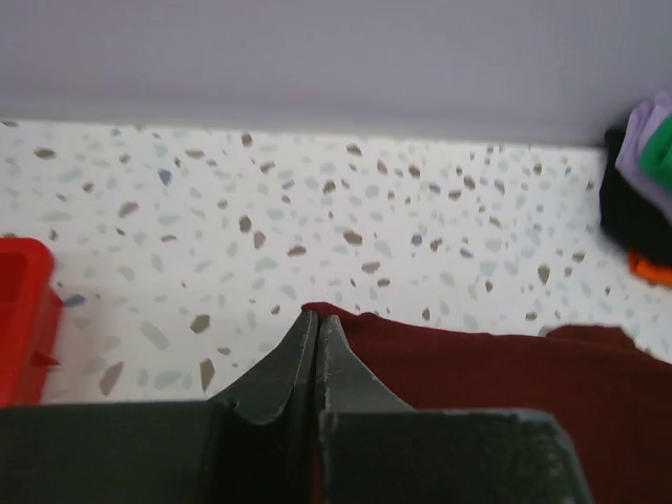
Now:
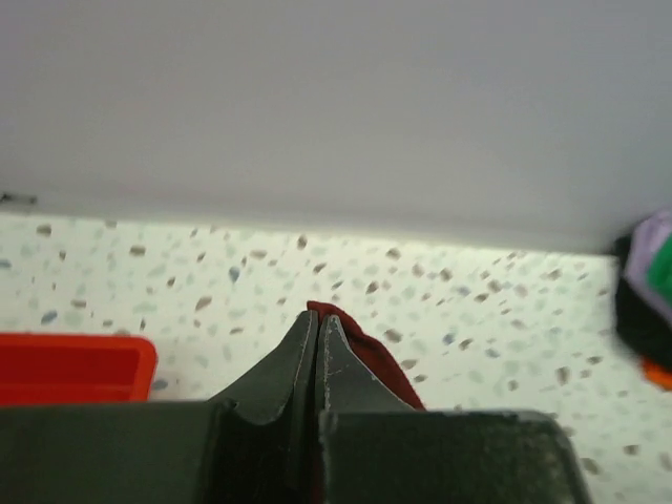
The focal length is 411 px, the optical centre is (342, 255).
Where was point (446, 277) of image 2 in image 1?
[415, 174]
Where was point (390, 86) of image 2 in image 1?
out of view
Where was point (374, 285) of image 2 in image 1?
[331, 184]
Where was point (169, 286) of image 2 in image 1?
[86, 191]
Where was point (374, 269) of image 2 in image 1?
[331, 167]
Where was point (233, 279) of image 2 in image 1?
[164, 183]
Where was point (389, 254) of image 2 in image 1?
[349, 150]
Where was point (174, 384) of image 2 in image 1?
[94, 300]
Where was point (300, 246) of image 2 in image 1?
[244, 144]
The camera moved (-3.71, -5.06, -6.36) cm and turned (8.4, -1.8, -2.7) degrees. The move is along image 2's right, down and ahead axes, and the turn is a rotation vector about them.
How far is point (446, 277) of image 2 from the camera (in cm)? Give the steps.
Same point in image 1: (415, 174)
Lens distortion: small
Without the rotation = (415, 174) rotated by (-8.4, 1.8, 2.7) degrees = (429, 239)
Disparity in y = 239 - 277 = -38 px
Pixels from centre = 239 - 255 = -16 px
Depth = (focal length · move down - pixels from centre · move ahead) / disparity = (411 · (-5.06) - (-16) · (-6.36)) / (-38) = (-2079.66 - 101.76) / (-38) = -2181.42 / (-38) = 57.4 cm
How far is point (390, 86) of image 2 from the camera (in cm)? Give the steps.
Same point in image 1: out of view, so can't triangulate
Depth ≈ 43.9 cm
